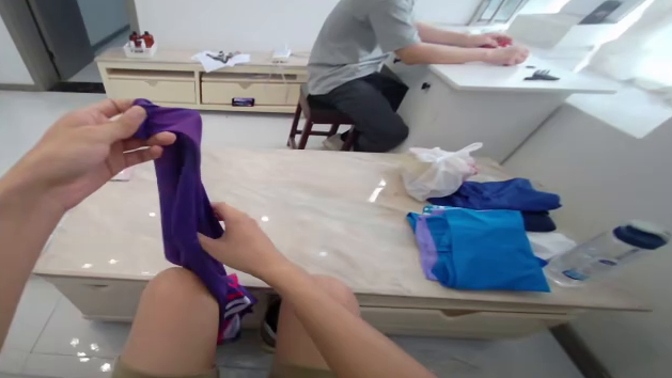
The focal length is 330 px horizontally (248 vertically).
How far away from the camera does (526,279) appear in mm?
862

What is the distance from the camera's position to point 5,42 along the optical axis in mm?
1860

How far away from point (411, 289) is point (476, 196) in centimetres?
43.4

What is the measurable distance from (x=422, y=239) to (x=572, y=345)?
81.0 cm

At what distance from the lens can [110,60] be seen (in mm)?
1868

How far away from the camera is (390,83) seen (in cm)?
165.7

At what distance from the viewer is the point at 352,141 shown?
1.824 metres

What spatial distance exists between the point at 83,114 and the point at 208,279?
330 millimetres

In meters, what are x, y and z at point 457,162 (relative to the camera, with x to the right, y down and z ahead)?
(0.302, -0.089, 1.082)

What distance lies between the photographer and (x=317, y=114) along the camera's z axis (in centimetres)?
161.2

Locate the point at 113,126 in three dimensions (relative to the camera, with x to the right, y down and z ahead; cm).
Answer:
(-17.3, -6.9, 23.2)

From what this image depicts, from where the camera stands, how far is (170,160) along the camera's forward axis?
342 mm

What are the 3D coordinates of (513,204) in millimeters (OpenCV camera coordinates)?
(422, 61, 1053)

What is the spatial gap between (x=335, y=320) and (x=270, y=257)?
0.111m

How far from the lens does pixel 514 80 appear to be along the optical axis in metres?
1.370

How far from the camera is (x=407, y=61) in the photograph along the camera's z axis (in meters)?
1.413

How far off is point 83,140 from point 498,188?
3.629 feet
